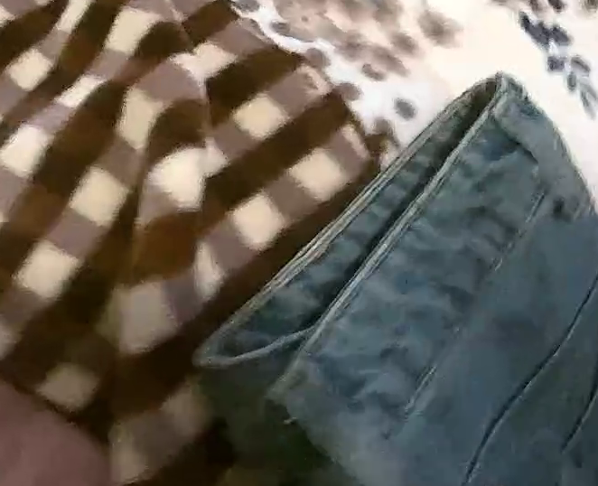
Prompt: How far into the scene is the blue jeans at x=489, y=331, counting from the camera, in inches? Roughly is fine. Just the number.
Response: 8

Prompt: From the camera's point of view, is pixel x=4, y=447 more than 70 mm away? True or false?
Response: True

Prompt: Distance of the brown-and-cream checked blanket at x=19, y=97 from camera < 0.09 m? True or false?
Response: False

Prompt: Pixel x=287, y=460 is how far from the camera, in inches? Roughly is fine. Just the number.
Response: 7

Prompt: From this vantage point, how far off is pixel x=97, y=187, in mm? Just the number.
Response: 182

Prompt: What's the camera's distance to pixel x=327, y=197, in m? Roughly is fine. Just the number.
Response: 0.21

